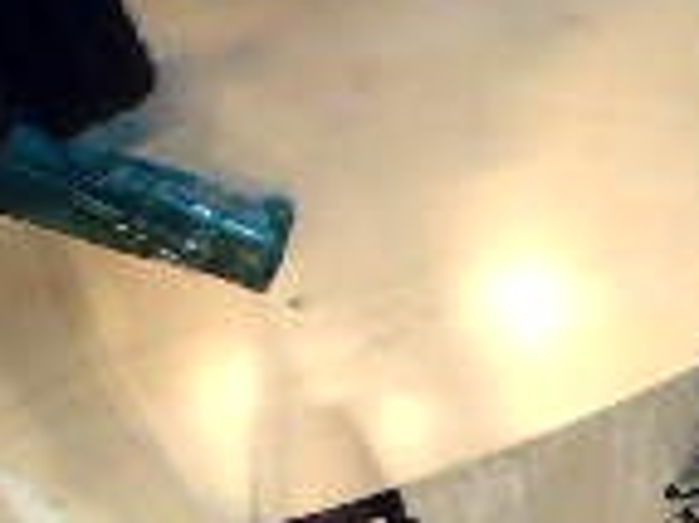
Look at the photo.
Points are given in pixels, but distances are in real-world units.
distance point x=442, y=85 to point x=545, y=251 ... 65 millimeters
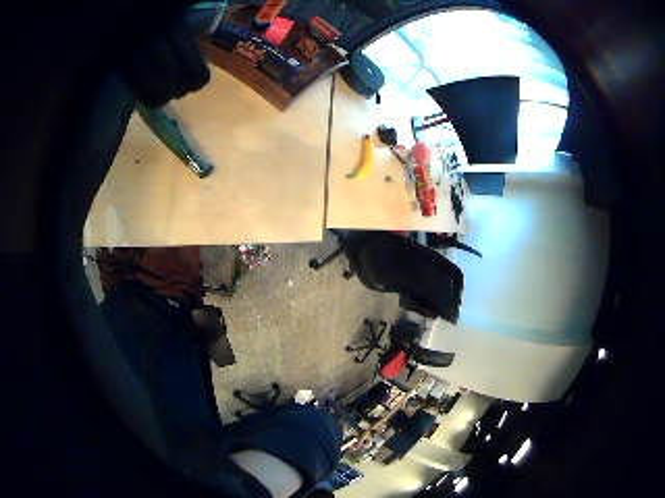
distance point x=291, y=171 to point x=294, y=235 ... 122 millimeters
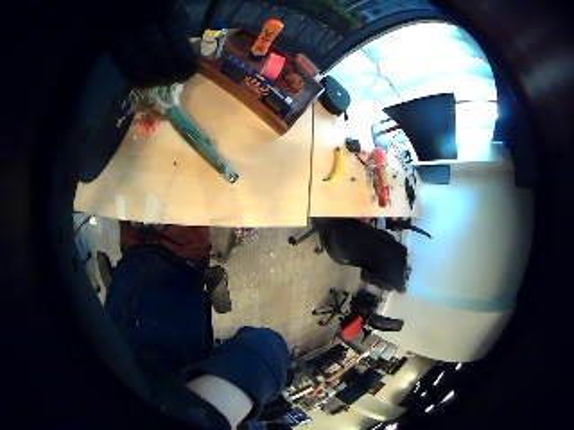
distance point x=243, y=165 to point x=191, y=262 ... 399 millimeters
